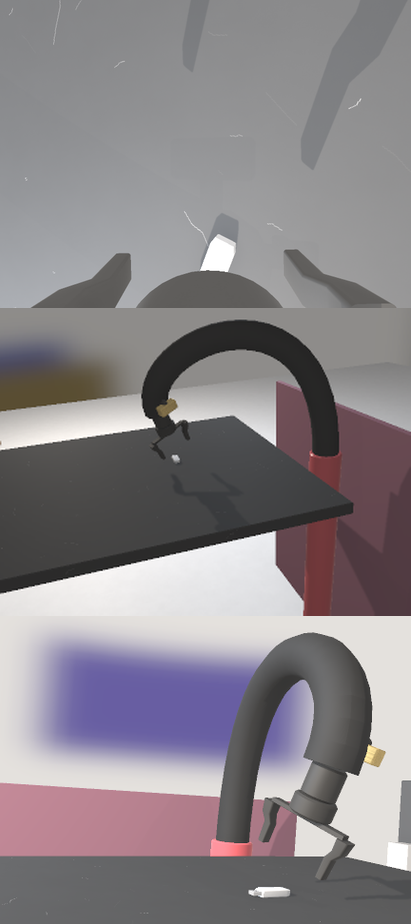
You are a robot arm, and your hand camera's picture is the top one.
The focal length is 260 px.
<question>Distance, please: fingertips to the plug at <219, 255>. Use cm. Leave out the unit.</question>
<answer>4.0</answer>
